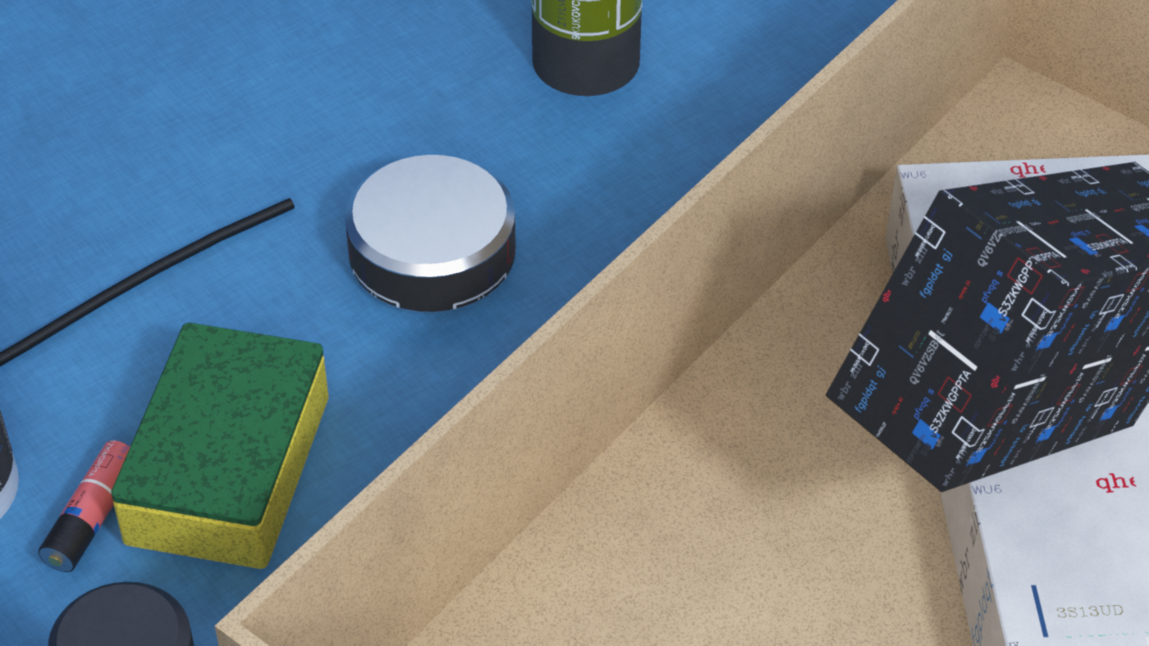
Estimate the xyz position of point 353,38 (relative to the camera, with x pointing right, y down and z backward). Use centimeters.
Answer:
(-12.4, -15.9, -126.5)

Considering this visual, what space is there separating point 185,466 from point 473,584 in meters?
0.140

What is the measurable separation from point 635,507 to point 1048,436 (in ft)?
0.675

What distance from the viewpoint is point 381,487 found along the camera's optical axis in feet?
2.970

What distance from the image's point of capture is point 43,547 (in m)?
1.012

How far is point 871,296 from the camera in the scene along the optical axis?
1134 millimetres

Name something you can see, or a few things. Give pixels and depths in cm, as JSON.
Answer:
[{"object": "sponge", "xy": [222, 445], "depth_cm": 102.2}, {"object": "can", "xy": [431, 234], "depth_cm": 111.7}]

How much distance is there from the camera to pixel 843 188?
1.153 meters

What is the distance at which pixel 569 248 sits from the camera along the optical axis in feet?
3.801

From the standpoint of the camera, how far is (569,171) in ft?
3.924

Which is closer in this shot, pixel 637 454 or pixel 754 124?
pixel 637 454

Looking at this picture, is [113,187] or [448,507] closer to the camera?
[448,507]

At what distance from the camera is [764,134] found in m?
1.043

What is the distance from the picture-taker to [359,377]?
1.100 m

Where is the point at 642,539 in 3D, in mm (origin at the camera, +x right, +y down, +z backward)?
(31, 99, -1033)

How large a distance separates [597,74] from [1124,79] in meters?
0.283

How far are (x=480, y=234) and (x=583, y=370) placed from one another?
14.0 cm

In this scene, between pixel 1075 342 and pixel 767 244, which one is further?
pixel 767 244
